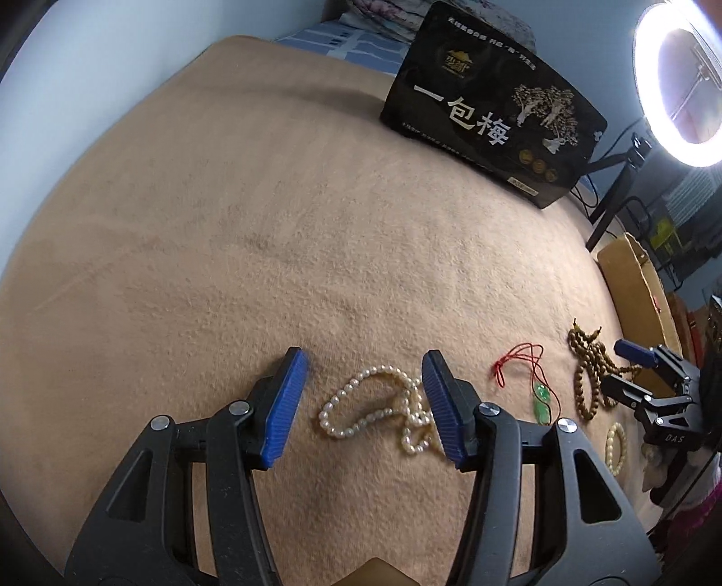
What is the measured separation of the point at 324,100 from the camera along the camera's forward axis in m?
0.238

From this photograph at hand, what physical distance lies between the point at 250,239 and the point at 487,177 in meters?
0.251

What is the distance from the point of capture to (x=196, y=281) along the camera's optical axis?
0.389ft

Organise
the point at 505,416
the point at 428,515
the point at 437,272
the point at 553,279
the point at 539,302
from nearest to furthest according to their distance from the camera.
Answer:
the point at 505,416, the point at 428,515, the point at 437,272, the point at 539,302, the point at 553,279

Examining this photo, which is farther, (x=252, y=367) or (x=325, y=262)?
(x=325, y=262)

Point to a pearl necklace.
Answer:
(375, 406)

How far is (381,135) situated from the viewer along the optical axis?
233mm

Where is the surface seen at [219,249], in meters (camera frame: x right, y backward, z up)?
(-0.074, -0.130, 0.018)

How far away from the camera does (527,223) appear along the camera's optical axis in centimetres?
25.1

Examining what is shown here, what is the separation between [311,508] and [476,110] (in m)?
0.325

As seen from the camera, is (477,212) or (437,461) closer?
(437,461)

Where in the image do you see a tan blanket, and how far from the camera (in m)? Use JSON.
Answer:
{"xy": [271, 235], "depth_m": 0.145}

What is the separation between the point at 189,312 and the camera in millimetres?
112

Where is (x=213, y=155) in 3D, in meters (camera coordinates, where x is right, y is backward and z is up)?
(-0.103, -0.159, 0.090)

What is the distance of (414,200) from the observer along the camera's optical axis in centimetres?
20.0

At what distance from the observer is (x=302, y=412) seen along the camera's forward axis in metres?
0.109

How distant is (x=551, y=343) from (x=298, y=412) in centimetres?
19.2

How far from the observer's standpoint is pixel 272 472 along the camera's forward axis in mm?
92

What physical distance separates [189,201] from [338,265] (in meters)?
0.098

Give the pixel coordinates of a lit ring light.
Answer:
[677,86]
